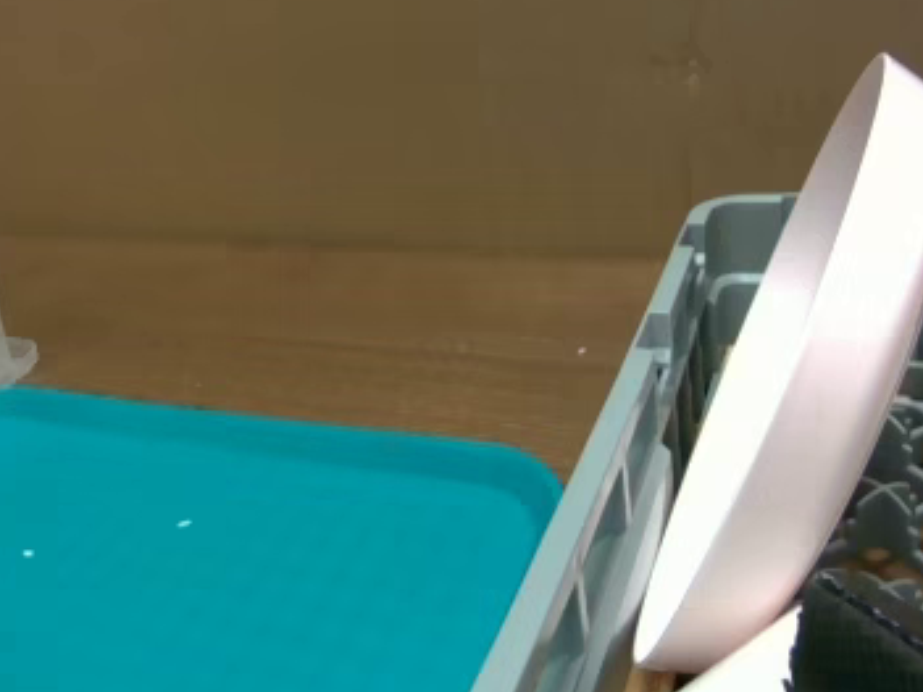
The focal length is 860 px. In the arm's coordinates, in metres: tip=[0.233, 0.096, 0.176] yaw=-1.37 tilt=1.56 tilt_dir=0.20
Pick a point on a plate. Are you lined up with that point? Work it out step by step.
Plate: at (813, 359)
Where the gripper would land if lowered vertically: below the picture
Offset right in the picture ≈ 0.082 m
Offset up in the picture ≈ 0.077 m
Picture right, in the arm's axes = (cos(yaw), sin(yaw)) = (cos(-1.37), sin(-1.37)) = (0.199, -0.980)
Picture up, in the arm's axes = (-sin(yaw), cos(yaw)) = (0.980, 0.199)
Move = offset right * picture right + offset up * picture up = 0.082 * (0.199, -0.980) + 0.077 * (0.980, 0.199) = (0.092, -0.065) m
Target = tip + move = (0.233, 0.096) + (0.092, -0.065) = (0.325, 0.031) m
Distance to move = sqrt(0.092^2 + (-0.065)^2) = 0.113 m
Lined up (within 0.02 m)? 0.113 >= 0.02, so no
